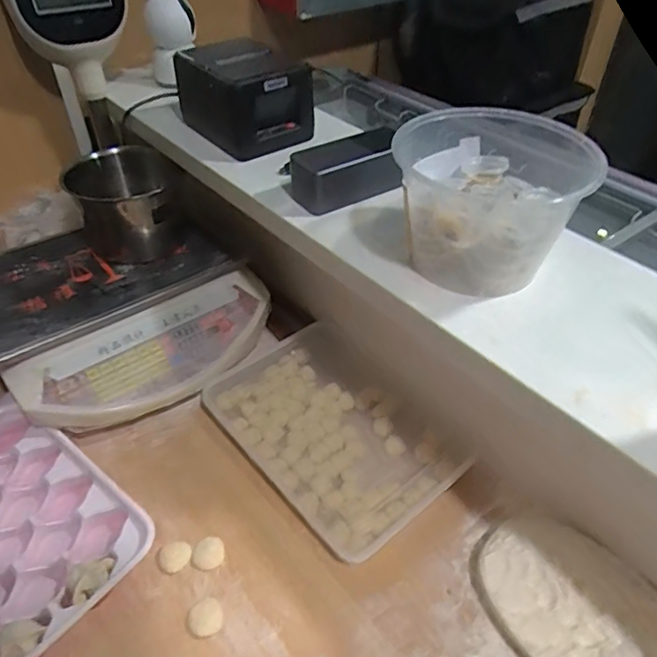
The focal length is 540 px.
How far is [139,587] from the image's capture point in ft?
1.758

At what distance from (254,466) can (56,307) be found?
1.020 ft

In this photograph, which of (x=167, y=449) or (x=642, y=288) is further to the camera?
(x=167, y=449)

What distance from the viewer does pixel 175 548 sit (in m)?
0.564

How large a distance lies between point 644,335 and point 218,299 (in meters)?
0.500

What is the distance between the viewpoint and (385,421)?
671 mm

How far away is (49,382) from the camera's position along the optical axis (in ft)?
2.036

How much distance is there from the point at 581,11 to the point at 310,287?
1.231 metres

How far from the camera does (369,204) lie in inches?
22.71

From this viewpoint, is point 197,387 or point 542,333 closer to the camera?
point 542,333

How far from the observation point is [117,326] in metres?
0.669

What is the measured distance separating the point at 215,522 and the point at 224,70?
19.72 inches

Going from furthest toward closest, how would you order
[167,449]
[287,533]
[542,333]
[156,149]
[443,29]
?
[443,29] → [156,149] → [167,449] → [287,533] → [542,333]

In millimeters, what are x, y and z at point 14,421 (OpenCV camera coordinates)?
(-373, 110, 654)

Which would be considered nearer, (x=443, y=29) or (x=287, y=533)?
(x=287, y=533)

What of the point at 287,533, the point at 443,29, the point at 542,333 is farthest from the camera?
the point at 443,29

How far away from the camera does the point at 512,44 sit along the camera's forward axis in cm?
142.3

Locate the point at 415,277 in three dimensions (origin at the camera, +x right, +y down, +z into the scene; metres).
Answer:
(0.080, -0.047, 0.495)

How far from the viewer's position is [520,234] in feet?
1.384

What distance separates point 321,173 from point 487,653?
1.577ft

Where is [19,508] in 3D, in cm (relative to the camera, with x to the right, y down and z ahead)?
(-33.4, 19.5, 59.4)

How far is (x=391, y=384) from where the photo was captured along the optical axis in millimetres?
687

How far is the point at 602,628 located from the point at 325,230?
45.2 cm
